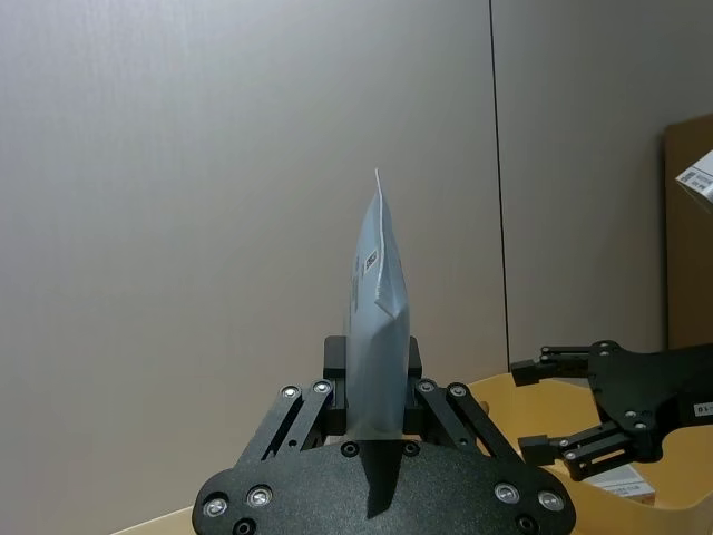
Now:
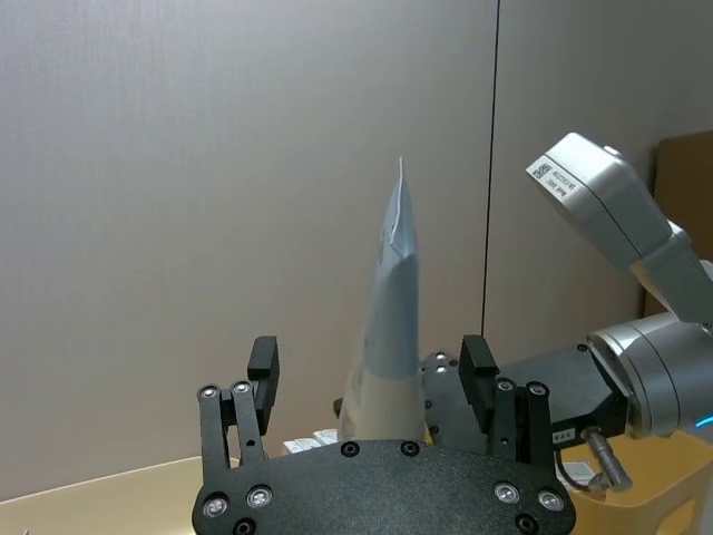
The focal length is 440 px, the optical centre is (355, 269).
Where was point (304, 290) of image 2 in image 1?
[326, 309]
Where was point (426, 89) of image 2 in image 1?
[428, 98]
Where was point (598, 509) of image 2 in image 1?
[646, 512]
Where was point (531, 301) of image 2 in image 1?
[552, 298]
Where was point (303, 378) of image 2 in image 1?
hidden
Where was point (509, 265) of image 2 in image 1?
[526, 264]
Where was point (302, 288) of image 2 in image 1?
[324, 307]
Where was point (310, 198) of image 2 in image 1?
[324, 218]
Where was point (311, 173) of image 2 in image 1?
[323, 192]
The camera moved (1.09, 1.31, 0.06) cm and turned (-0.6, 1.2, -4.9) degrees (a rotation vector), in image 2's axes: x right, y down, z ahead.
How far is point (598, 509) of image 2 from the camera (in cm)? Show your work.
Same point in image 1: (646, 512)
Lens distortion: small
With the camera's turn undone = (646, 512) rotated by (0.6, -1.2, 4.9) degrees = (610, 526)
Disparity in y = 526 - 509 = 17 px
Pixels from centre = 526 - 269 = 257 px
Depth = (focal length * move down - pixels from centre * move ahead) / disparity = (440 * 1.31 - 257 * 0.06) / 17 = (576.4 - 15.42) / 17 = 560.98 / 17 = 33.0 cm
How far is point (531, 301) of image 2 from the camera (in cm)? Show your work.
Same point in image 1: (552, 298)
Lens distortion: small
With the camera's turn undone = (552, 298) rotated by (0.6, -1.2, 4.9) degrees = (538, 309)
Disparity in y = 309 - 301 = 8 px, too small to triangulate
Estimated depth ~ 70.0 cm
